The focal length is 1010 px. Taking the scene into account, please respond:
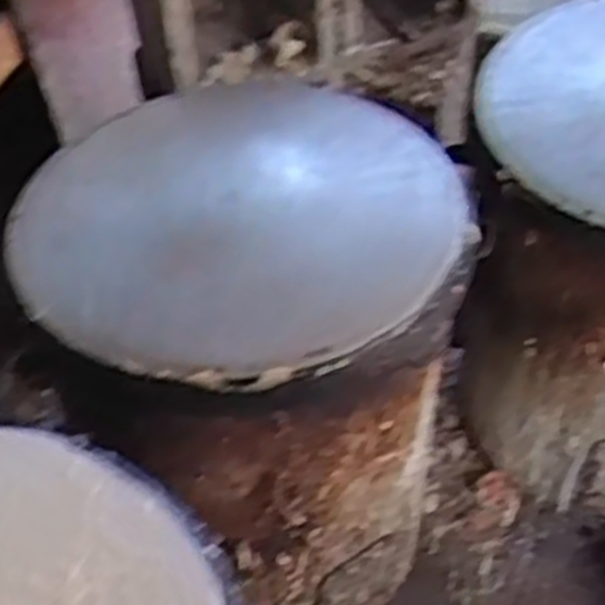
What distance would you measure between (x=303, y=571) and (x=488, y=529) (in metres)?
0.341

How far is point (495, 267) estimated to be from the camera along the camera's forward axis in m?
1.013

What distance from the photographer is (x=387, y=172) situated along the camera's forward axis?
890 mm

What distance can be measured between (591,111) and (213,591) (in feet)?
1.908

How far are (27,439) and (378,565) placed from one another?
46.4cm

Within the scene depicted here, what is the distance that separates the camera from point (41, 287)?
2.633 feet

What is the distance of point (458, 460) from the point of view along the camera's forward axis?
49.56 inches

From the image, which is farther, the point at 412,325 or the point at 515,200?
the point at 515,200

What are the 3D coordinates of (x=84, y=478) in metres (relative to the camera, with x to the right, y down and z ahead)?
(-0.146, 0.118, 0.671)

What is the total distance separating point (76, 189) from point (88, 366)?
193 mm

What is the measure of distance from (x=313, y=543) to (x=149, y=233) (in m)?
0.324

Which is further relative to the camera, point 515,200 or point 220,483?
point 515,200

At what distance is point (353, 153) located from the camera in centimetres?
89.9

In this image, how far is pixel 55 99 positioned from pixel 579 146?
84.6 cm

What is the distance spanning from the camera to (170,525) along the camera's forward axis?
650 mm

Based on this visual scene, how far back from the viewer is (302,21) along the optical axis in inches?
43.90

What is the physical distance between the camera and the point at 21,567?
62.6 cm

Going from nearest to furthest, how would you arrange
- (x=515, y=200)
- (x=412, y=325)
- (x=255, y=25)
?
(x=412, y=325)
(x=515, y=200)
(x=255, y=25)

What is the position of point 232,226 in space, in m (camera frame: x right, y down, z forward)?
(-0.058, -0.061, 0.842)

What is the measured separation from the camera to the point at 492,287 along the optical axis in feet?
3.408

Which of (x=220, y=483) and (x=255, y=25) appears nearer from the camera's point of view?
(x=220, y=483)

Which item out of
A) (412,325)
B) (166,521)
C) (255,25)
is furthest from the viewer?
(255,25)

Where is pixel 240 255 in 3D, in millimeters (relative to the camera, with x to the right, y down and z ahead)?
(-50, -37, 828)
